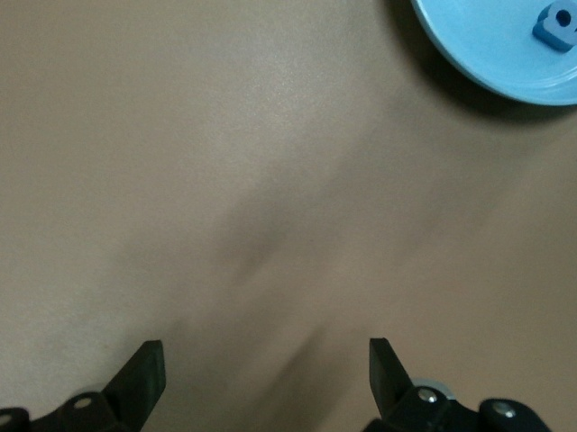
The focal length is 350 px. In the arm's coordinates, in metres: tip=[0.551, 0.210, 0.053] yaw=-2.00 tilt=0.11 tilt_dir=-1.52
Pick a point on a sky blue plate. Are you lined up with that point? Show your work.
Sky blue plate: at (485, 36)
Spot straight below the gripper: (263, 306)
Offset right in the image ≈ 0.146 m
Offset up in the image ≈ 0.172 m
Image right, in the arm's axes = (cos(yaw), sin(yaw)) = (cos(-2.00), sin(-2.00)) = (-0.416, -0.909)
Image up, in the arm's axes = (-sin(yaw), cos(yaw)) = (0.909, -0.416)
Move = offset right × image right + offset up × image up = 0.146 × (-0.416, -0.909) + 0.172 × (0.909, -0.416) = (0.096, -0.204) m
Goal = tip + move = (0.551, 0.210) + (0.096, -0.204) = (0.647, 0.006) m
Length of the move = √(0.096² + (-0.204)²) = 0.225 m
Lined up (within 0.02 m)? 0.225 ≥ 0.02, so no
